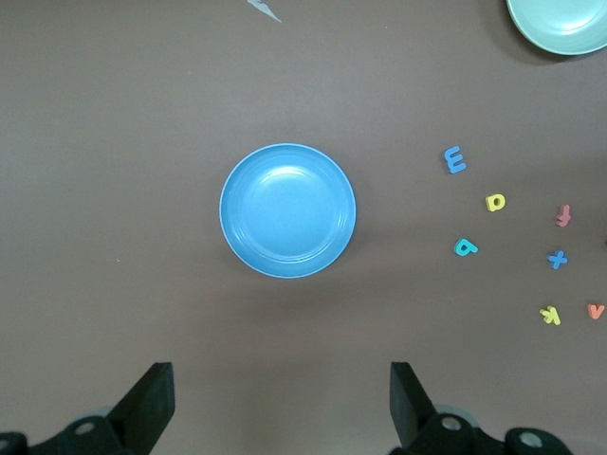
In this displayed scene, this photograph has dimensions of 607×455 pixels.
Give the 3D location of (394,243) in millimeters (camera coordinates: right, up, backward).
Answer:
(136, -18, -570)

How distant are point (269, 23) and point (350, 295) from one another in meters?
0.417

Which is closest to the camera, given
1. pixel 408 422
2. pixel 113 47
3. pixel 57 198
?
pixel 408 422

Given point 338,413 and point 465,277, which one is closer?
point 465,277

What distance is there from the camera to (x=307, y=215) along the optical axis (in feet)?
1.820

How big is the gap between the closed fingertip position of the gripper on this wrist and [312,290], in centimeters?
41.9

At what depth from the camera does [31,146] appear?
537 millimetres

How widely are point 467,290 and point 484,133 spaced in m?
0.244

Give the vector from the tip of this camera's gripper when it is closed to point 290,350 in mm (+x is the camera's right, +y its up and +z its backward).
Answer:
(-16, -132, -436)

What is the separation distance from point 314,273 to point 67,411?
483 millimetres

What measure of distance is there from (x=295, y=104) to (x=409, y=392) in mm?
475

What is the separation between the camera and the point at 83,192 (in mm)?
550

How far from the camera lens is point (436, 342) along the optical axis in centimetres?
60.1

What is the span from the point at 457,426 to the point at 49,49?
0.654m

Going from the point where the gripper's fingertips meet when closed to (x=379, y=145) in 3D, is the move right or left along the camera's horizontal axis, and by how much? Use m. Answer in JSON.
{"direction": "right", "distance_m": 0.119}

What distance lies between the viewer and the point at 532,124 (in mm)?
538

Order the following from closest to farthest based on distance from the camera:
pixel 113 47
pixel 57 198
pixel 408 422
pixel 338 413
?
pixel 408 422 < pixel 113 47 < pixel 57 198 < pixel 338 413

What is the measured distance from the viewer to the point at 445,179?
552 mm

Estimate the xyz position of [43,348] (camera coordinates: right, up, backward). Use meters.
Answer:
(-0.431, -0.191, -0.596)

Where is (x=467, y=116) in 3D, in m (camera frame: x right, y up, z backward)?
(0.235, 0.170, -0.536)

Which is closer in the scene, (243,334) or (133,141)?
(133,141)

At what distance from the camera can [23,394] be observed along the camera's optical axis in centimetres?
61.2

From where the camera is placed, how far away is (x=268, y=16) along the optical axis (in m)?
0.508

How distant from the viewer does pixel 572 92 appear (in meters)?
0.530

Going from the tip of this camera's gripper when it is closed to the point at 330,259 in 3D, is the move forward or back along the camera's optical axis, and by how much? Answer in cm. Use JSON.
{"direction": "forward", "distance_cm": 38.6}

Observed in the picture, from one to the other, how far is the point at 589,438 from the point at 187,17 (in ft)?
3.086

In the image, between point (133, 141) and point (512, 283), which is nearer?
point (133, 141)
